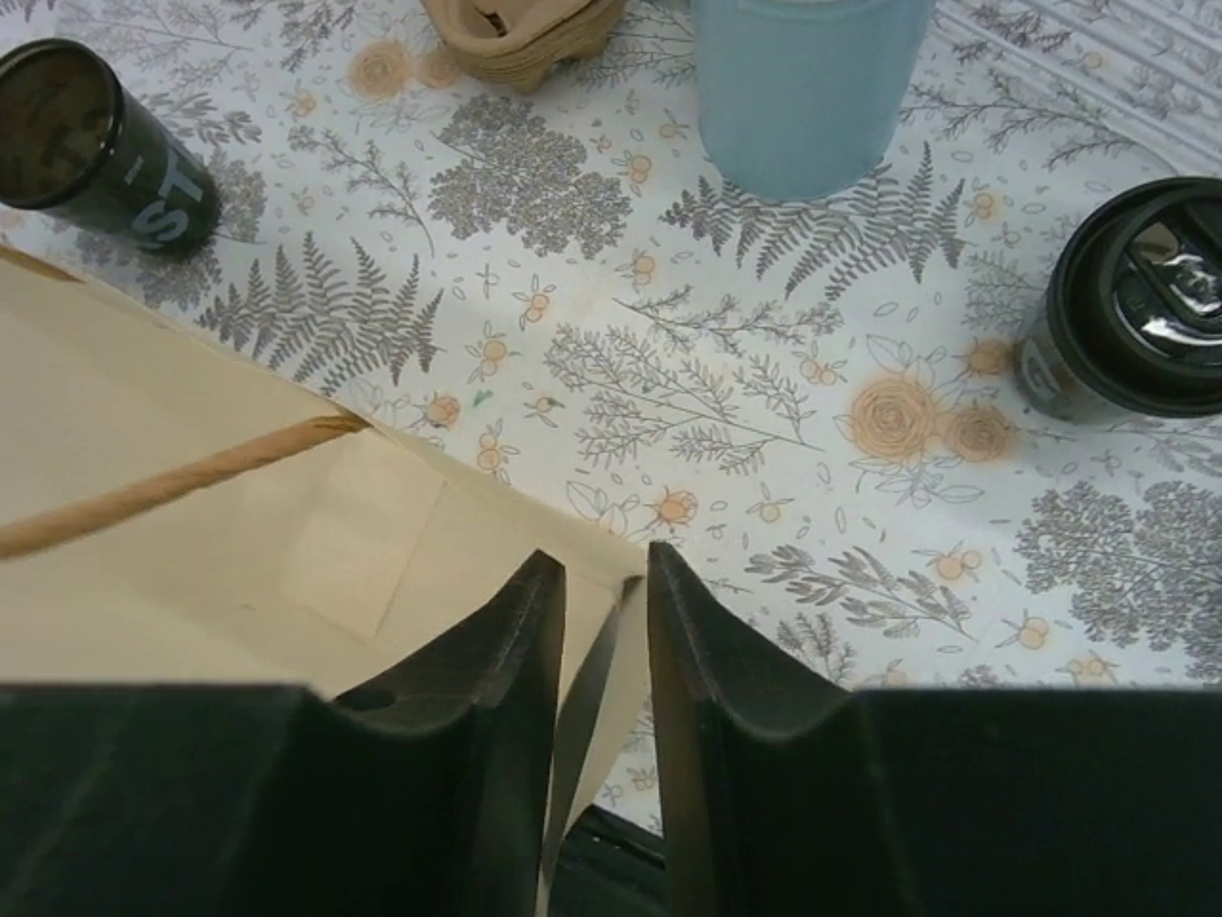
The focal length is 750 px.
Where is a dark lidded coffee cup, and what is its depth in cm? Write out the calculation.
Pixel: (1146, 297)
Opposite edges: (1119, 195), (1119, 405)
Apparent span = 405 - 195 = 210 px
Physical span ≈ 8.0 cm
Distance = focal length · physical span / apparent span = 750 · 8.0 / 210 = 28.6 cm
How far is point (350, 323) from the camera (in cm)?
43.4
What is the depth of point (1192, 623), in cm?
34.0
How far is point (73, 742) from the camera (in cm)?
3.2
